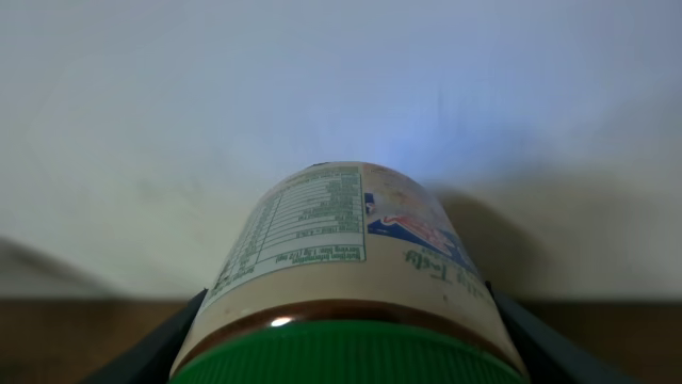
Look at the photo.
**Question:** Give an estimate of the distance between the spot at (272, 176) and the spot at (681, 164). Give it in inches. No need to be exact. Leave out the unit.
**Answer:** 8

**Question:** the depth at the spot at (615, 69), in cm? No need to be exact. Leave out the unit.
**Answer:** 13

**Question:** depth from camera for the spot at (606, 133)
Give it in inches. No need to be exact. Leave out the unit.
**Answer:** 6

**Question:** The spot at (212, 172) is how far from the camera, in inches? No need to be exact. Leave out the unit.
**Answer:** 8

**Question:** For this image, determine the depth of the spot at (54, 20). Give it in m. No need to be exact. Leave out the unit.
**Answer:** 0.16

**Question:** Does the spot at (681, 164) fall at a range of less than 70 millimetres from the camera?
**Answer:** nope

